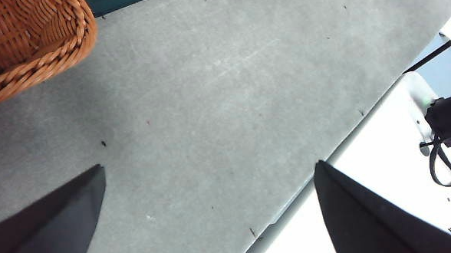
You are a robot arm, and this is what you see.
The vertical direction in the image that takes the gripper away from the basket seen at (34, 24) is down.
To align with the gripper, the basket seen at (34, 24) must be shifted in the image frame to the right.
